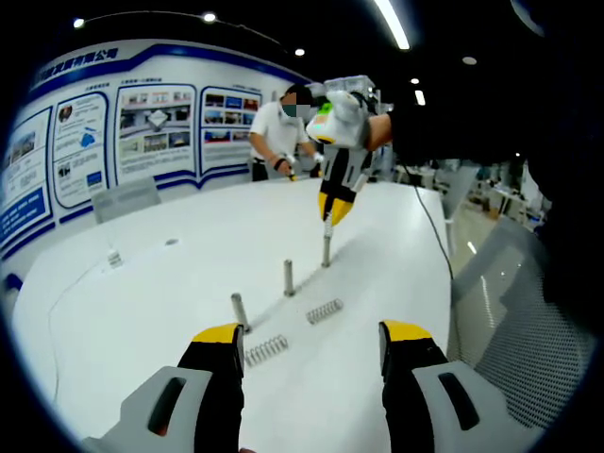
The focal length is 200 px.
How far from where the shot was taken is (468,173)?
0.861 metres

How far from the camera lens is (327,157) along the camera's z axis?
1.028 ft

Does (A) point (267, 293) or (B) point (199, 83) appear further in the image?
(B) point (199, 83)

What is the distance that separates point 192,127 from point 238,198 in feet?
5.307

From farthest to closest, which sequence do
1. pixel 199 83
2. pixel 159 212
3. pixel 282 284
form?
pixel 199 83 > pixel 159 212 > pixel 282 284

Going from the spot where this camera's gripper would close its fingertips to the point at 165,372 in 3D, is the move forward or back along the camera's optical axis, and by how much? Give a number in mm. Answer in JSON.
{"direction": "back", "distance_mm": 68}

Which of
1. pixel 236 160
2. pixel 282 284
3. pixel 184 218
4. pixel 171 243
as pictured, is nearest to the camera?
pixel 282 284

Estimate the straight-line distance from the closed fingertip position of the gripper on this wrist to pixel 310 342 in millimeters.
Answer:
118

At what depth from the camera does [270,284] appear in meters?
0.312

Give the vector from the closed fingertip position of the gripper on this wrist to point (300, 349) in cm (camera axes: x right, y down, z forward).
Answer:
(-1.1, 7.6, 8.4)

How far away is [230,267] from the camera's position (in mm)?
352

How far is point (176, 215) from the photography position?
0.641 meters

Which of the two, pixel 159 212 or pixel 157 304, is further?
pixel 159 212

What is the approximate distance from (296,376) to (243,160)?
8.715ft

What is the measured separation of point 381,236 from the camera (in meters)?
0.505

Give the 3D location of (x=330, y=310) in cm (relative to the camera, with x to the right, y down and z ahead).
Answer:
(3.3, 10.9, 26.2)

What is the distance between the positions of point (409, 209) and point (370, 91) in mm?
1953

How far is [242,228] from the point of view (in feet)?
1.738

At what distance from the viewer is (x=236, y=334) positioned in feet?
0.291

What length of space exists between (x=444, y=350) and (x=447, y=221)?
2.910ft

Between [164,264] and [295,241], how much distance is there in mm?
305

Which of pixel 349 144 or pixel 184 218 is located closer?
pixel 349 144

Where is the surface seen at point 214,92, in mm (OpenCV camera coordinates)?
(-1088, -1635, 1752)

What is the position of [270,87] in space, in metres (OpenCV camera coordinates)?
(-0.539, -2.122, 2.346)

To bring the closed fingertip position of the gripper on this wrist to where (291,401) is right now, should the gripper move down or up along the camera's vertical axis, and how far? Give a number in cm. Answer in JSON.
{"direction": "down", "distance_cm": 10.1}

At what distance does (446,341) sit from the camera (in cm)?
18.6

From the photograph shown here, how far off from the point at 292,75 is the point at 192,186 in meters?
2.395
